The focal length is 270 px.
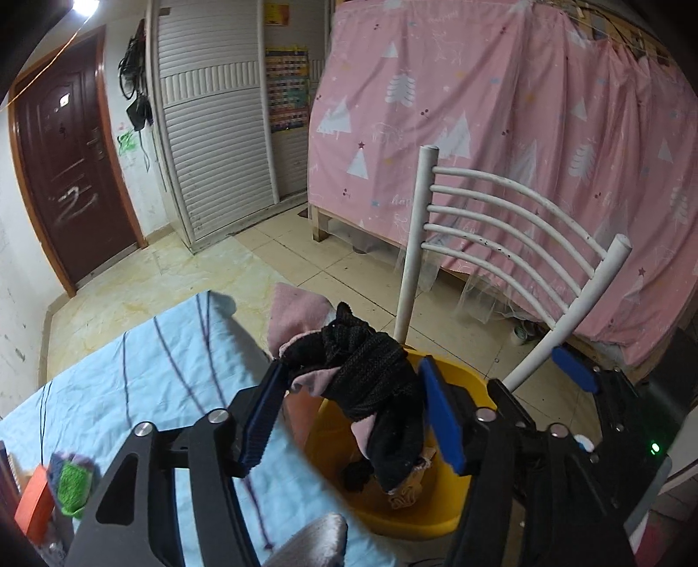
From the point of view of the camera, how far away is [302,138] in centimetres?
183.4

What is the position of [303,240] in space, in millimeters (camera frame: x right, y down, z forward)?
(-309, -379, 1726)

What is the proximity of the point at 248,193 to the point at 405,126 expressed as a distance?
4.046 ft

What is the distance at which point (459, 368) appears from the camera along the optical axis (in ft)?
1.05

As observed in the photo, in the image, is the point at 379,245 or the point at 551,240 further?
the point at 379,245

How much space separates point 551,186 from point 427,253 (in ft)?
2.06

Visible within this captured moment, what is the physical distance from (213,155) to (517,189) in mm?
1712

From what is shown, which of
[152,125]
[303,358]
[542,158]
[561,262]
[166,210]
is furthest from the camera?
[166,210]

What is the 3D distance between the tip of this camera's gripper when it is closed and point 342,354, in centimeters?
1.8

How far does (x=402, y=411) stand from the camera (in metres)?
0.11

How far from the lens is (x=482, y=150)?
32.39 inches

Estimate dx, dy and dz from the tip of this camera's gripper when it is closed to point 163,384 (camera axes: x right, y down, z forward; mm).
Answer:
(-156, 38, 46)

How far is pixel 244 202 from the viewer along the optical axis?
1.75m

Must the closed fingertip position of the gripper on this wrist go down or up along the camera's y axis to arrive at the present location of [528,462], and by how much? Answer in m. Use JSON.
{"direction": "down", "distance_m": 0.017}

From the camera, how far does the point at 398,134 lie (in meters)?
1.00

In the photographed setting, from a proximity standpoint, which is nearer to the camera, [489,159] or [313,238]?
[489,159]

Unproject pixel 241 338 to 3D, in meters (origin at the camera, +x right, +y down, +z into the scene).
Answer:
(-0.103, 0.039, 0.238)

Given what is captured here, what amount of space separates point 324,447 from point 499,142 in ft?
3.59

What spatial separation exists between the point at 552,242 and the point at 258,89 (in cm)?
188.6

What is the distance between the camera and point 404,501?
0.33 m

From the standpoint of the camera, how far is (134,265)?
1.57m

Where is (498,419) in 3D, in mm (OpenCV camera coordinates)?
(47, 38, 69)

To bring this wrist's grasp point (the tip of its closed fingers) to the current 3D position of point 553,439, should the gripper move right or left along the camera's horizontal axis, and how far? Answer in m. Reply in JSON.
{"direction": "right", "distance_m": 0.064}

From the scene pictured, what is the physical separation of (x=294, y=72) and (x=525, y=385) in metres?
2.41

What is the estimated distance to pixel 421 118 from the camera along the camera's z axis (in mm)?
925

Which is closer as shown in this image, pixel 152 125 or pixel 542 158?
pixel 542 158

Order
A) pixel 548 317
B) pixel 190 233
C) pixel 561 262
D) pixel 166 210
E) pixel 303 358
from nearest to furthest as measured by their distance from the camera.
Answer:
pixel 303 358
pixel 548 317
pixel 561 262
pixel 190 233
pixel 166 210
